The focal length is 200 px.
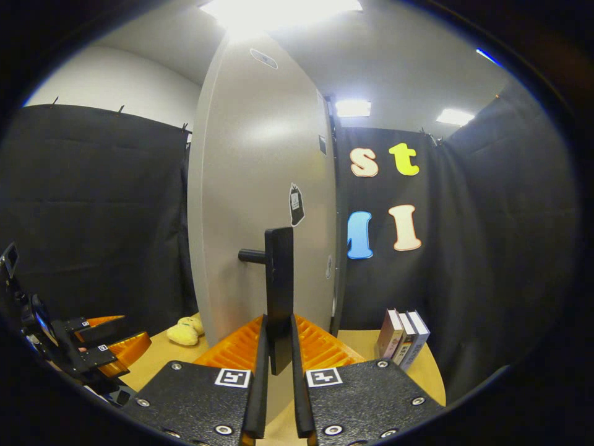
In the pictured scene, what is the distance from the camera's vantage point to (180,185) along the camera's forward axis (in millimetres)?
1094

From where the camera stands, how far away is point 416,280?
3.101 feet

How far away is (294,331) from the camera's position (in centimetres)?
11.6

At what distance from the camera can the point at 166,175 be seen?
1.096 meters

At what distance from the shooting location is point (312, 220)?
0.942 ft

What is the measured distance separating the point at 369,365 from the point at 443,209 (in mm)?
1220

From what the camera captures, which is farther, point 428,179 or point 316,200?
point 428,179

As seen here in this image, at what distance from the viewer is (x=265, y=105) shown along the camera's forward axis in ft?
0.562

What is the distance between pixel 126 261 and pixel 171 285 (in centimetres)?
33.8

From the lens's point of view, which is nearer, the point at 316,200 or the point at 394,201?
the point at 316,200

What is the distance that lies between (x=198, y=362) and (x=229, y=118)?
0.182 metres

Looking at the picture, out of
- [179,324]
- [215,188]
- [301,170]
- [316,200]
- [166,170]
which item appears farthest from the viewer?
[166,170]

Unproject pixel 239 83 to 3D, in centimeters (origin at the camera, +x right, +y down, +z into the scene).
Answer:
(-4.7, -14.2, 12.9)

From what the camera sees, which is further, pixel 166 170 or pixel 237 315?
pixel 166 170

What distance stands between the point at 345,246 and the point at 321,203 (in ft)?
0.528

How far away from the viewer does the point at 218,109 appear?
0.372 ft

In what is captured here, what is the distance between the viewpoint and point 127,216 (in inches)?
34.92

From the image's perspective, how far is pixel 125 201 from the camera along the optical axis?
0.883 metres

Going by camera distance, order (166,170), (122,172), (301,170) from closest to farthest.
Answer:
(301,170) → (122,172) → (166,170)

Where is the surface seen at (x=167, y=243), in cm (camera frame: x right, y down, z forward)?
(-78.2, 14.0, 101.1)

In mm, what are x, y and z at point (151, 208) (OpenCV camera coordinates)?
(-931, -114, 1028)

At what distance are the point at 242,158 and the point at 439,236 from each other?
117.8cm

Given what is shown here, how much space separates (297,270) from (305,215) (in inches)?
3.16
